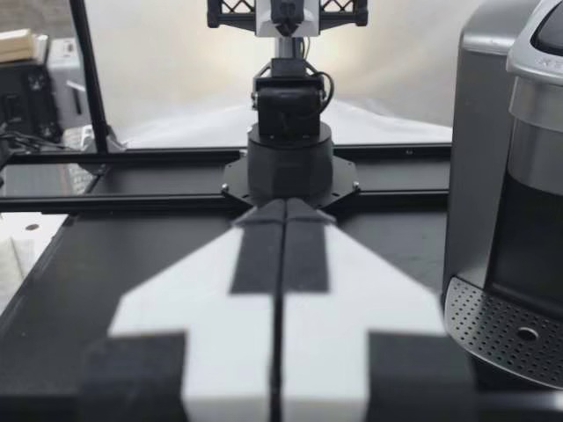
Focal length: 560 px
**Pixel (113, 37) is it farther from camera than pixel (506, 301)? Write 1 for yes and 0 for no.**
1

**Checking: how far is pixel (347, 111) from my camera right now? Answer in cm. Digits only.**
114

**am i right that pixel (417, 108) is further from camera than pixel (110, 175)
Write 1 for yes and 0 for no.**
1

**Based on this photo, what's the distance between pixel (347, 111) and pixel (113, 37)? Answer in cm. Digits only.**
47

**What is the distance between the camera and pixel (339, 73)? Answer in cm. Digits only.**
111

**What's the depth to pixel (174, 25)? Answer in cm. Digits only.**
102

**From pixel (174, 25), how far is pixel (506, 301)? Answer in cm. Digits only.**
75

